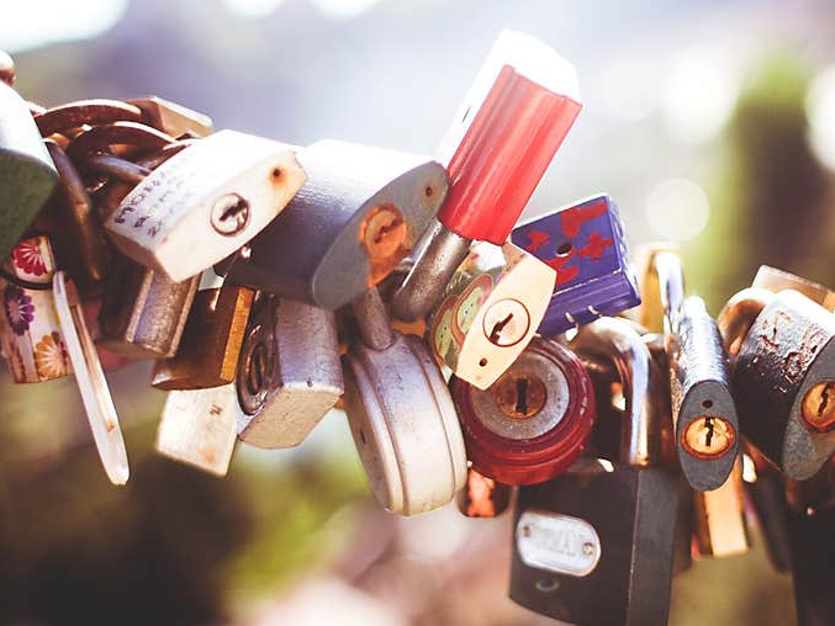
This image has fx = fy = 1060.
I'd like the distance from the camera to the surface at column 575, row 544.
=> 11.1 in
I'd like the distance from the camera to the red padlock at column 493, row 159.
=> 9.5 in
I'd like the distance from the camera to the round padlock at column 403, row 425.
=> 9.8 in
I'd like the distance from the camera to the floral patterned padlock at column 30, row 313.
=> 9.6 in
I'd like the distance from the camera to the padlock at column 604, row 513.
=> 10.9 in
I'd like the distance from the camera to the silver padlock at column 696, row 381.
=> 9.8 in
